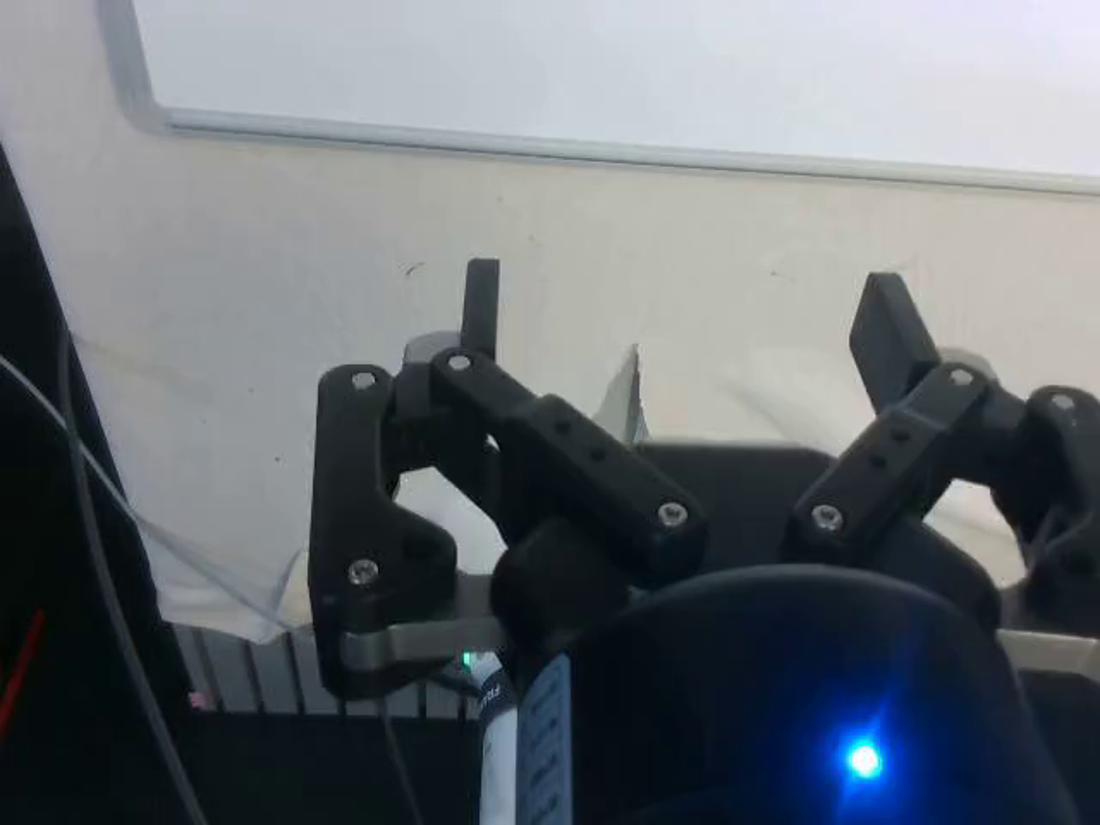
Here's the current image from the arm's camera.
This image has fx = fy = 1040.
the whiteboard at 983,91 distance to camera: 56.0 cm
